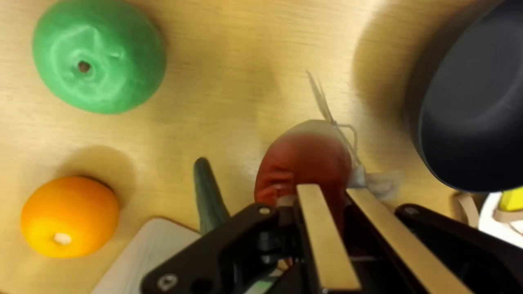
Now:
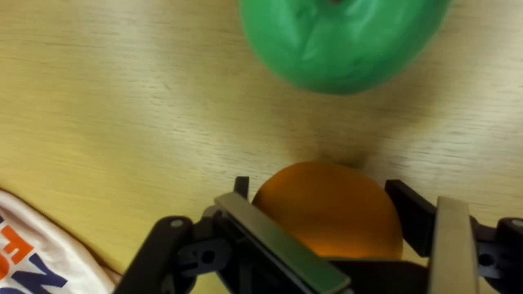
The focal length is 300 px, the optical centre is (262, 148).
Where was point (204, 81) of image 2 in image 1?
[28, 100]
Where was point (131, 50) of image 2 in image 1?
out of view
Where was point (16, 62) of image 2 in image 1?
out of view
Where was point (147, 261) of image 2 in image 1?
on the gripper
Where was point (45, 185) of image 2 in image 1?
out of view
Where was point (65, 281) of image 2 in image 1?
out of view
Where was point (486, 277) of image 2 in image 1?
on the gripper
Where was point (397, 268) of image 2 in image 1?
on the gripper
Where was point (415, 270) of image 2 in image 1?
on the gripper
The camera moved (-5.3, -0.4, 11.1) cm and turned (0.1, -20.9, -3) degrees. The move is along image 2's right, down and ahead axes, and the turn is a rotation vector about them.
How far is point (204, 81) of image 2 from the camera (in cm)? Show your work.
In image 1: (28, 100)
Lens distortion: small
With the camera's turn undone = (28, 100) rotated by (-0.1, 20.9, 3) degrees = (172, 101)
Shift in x = 172 - 204 = -32 px
Pixels from centre = 172 - 262 = -90 px
Depth = (focal length × move right - pixels from centre × move ahead) / shift = (300 × (-5.3) - (-90) × 11.1) / (-32) = (-1590 - (-999)) / (-32) = -591 / (-32) = 18.5 cm
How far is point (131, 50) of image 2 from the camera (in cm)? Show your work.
In image 1: out of view, so can't triangulate
Estimated depth ≈ 19.2 cm
